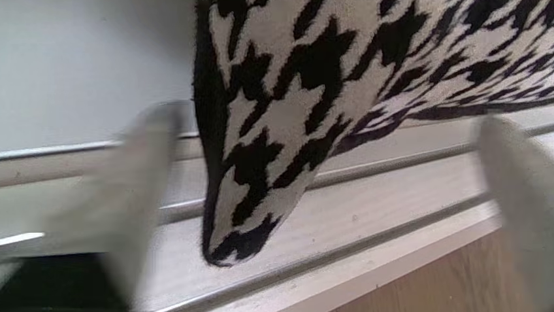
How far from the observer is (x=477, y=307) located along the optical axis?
0.434 meters

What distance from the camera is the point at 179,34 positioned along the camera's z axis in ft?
0.601

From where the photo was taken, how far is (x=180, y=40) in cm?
18.4

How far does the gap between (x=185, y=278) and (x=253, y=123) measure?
115mm

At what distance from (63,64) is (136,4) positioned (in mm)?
37

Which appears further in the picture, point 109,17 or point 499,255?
point 499,255

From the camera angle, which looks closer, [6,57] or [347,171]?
[6,57]

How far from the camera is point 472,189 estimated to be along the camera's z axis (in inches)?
12.96

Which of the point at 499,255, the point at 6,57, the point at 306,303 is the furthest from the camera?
the point at 499,255

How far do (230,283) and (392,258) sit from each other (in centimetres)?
11.6

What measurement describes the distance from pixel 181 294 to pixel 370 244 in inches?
4.81

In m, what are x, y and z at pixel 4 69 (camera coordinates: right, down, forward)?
(-0.097, -0.031, 0.153)

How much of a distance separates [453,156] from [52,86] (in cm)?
27.0

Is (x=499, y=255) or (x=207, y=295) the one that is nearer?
(x=207, y=295)

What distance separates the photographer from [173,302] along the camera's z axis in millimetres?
189

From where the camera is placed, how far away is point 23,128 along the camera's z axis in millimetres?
159

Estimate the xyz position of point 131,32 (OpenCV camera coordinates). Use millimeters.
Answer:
(-59, -50, 172)

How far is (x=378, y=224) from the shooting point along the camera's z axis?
267 mm

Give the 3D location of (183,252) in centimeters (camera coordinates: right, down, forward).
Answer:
(-4.1, 4.2, 19.2)

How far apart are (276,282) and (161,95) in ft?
0.357

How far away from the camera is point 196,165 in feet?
0.637

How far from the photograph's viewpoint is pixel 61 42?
0.160 meters

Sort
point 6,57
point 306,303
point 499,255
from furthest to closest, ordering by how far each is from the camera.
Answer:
point 499,255 → point 306,303 → point 6,57
